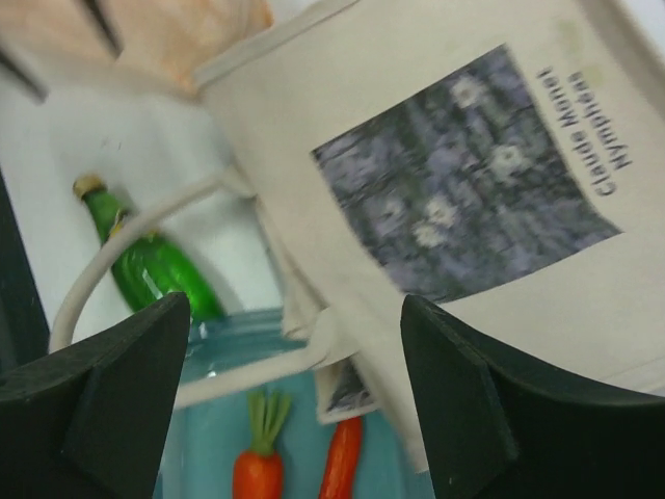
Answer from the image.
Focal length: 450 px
camera range to the spot at (583, 386) (cm): 7.9
proximity winner the spot at (538, 466) vs the spot at (31, 271): spot at (538, 466)
measured depth of the spot at (497, 256) (cm): 33.1
point-to-point distance the spot at (583, 386)–the spot at (538, 466) (cm): 1.9
the spot at (390, 310) camera distance (cm): 28.7
Euclidean the spot at (31, 271)–the spot at (390, 310) (cm): 36.1
distance from camera to the spot at (299, 277) (cm): 33.6
the spot at (240, 75) camera distance (cm): 34.4
